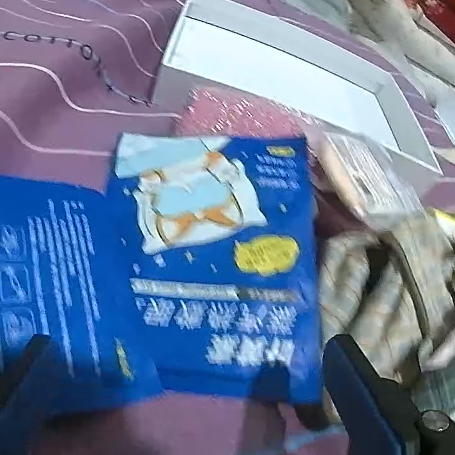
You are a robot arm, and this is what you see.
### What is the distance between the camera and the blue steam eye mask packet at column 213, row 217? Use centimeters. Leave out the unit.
17.0

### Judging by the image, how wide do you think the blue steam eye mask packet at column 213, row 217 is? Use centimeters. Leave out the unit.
7.7

